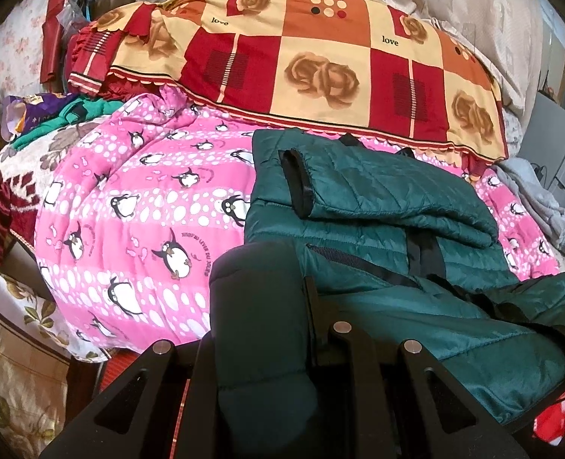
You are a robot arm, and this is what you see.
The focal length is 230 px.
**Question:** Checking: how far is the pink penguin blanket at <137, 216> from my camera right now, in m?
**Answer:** Somewhere near 0.268 metres.

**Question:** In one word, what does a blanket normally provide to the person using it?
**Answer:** Warmth

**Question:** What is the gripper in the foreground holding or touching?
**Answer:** It is holding part of a dark green quilted jacket.

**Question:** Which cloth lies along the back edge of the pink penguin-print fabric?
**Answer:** A red, orange and yellow patchwork cloth with a rose pattern lies along its back edge.

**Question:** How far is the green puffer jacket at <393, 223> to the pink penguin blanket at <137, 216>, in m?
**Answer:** Somewhere around 0.333 metres.

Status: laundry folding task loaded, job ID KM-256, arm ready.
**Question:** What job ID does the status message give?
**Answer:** KM-256

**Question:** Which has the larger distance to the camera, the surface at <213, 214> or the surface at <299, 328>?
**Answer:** The more distant is the surface at <213, 214>.

